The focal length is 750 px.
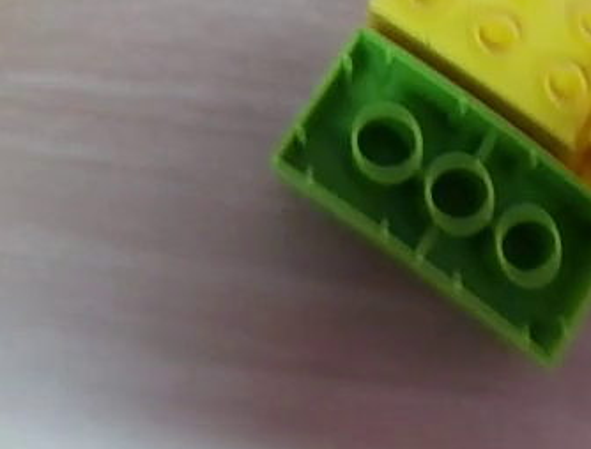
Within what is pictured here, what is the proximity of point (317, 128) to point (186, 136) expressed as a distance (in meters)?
0.033

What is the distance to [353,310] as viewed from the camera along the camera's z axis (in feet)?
0.498

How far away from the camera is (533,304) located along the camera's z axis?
0.430 feet

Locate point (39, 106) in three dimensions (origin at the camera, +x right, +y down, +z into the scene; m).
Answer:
(-0.056, -0.027, 0.157)

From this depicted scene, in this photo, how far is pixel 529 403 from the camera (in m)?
0.149

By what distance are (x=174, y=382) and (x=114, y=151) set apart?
51 millimetres

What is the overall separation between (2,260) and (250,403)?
6.2cm

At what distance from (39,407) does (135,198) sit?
0.163ft

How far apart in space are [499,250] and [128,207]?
76 mm

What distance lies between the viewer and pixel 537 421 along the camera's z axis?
0.149m

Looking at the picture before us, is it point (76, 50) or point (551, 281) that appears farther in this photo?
point (76, 50)

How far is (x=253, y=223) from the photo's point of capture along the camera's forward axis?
0.154 meters

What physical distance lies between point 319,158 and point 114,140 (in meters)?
0.048

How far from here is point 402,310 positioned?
0.497 feet

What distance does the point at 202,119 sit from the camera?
6.15 inches

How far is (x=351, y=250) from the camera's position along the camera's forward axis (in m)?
0.153

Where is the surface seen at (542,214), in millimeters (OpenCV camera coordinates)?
(45, -3, 130)

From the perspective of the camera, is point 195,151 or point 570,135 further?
point 195,151

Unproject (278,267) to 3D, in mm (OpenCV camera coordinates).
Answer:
(-3, 9, 153)

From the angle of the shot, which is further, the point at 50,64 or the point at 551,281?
the point at 50,64

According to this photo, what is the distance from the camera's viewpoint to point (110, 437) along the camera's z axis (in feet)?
0.492
